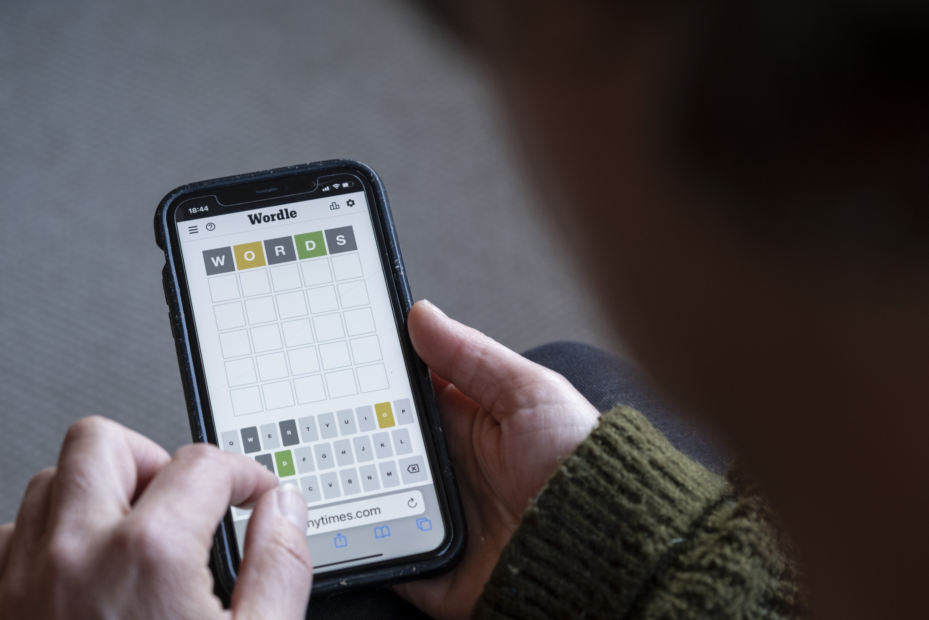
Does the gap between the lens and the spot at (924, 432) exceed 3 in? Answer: Yes
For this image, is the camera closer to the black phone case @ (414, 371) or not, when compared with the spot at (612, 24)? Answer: No
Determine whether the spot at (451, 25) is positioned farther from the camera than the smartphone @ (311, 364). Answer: No
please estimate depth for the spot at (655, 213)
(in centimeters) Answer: 14.7 cm
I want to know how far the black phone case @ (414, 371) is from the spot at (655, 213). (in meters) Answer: 0.222 m
